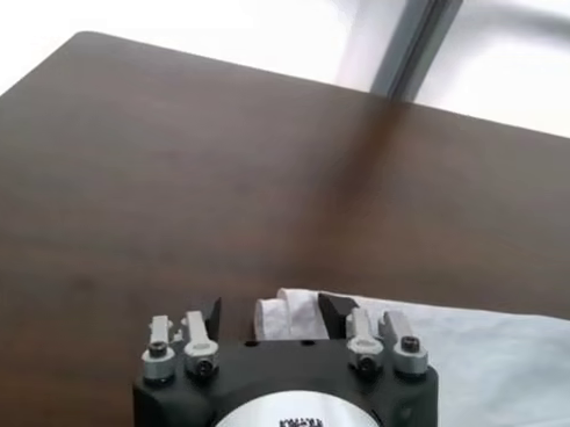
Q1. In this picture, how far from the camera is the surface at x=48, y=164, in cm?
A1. It's about 29.3 cm away.

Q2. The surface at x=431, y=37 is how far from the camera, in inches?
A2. That's 28.9 in.

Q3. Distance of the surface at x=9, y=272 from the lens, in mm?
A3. The camera is 213 mm from the surface at x=9, y=272.

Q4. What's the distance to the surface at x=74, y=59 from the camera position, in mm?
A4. Around 442 mm.

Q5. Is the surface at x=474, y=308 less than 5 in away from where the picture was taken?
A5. No

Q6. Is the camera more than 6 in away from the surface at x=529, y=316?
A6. Yes

